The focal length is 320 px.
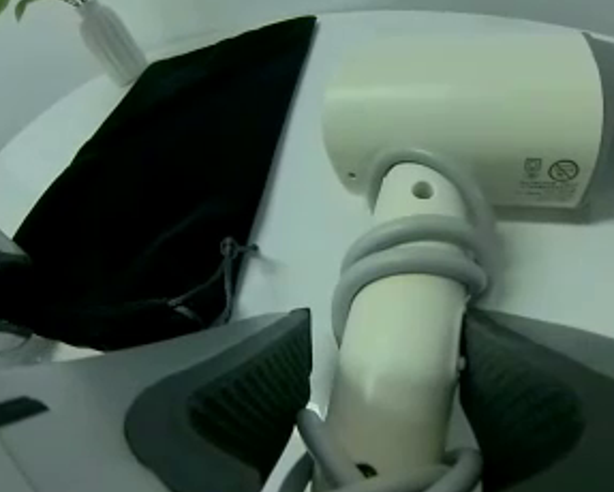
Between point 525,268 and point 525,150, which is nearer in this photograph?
point 525,150

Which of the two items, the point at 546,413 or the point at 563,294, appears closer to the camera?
the point at 546,413

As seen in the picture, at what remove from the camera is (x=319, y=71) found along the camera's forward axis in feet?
0.853

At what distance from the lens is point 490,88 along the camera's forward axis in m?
0.093

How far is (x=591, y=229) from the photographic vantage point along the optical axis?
0.119 m

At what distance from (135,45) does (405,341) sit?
21.25 inches

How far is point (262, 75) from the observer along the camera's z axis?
0.893ft

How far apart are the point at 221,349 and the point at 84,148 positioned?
0.356 meters

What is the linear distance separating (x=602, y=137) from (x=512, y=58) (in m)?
0.047

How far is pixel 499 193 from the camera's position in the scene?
0.366 feet

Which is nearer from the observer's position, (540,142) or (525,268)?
(540,142)

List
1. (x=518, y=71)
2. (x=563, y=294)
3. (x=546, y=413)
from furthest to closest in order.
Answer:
(x=563, y=294)
(x=518, y=71)
(x=546, y=413)

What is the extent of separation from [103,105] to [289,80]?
0.351 meters

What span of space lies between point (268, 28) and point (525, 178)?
34.5 centimetres

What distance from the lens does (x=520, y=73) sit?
88 millimetres

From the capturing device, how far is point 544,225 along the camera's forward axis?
0.132 metres

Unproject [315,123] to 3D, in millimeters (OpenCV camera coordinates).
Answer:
(4, -88, 225)

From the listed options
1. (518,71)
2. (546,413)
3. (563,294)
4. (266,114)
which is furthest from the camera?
(266,114)

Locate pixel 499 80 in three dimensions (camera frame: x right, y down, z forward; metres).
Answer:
(0.068, -0.057, 0.091)

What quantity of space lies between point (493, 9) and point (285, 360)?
1.223 ft

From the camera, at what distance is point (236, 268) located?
18.2 centimetres

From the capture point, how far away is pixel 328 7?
0.322m

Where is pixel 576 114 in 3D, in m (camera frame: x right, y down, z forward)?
(0.096, -0.043, 0.084)
